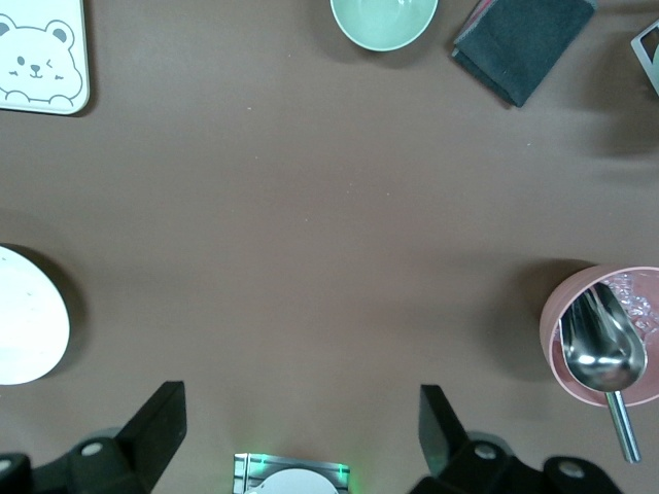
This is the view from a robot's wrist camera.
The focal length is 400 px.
Question: Checking: how far is the point at (192, 312) from my camera right now in centimeters? No need to be exact.
Answer: Approx. 59 cm.

Question: Which object has the greater depth, the point at (474, 442) or the point at (470, 430)?
Answer: The point at (470, 430).

Question: what is distance between the point at (223, 419) and the point at (153, 121)
Give it in centimeters. No need to be exact.
Answer: Approx. 46 cm.

Question: the point at (153, 121) further from lens than the point at (643, 457)
Answer: No.

Question: From where this photo was taken, how far away is the point at (593, 216) in centimeters? No need to be exact.
Answer: Approx. 54 cm.

Question: So how far is the point at (470, 430) from the point at (474, 442) in centimeters? No need to be exact.
Answer: Approx. 61 cm.

